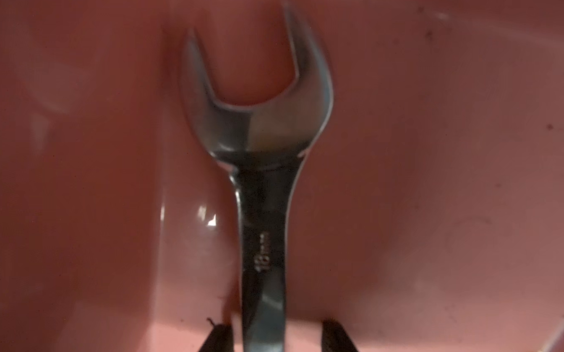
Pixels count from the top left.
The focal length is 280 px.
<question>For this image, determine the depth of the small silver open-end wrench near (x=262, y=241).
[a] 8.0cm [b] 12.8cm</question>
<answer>[a]</answer>
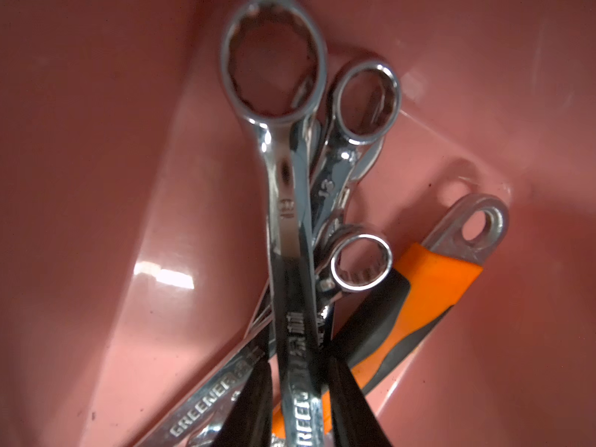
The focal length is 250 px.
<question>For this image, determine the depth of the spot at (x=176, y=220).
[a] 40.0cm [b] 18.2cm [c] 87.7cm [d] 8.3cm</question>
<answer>[d]</answer>
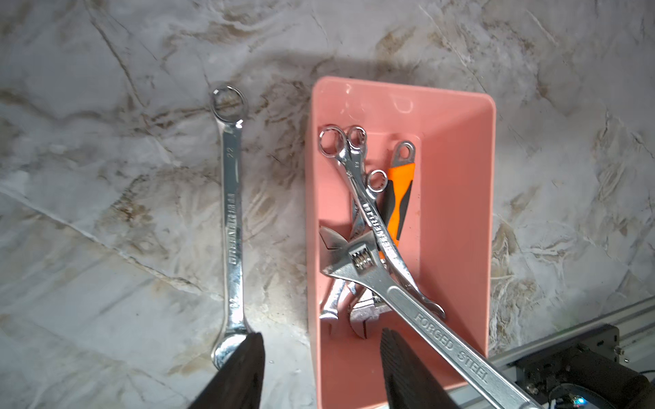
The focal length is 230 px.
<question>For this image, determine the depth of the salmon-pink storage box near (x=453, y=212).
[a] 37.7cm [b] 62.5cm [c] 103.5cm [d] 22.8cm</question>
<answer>[d]</answer>
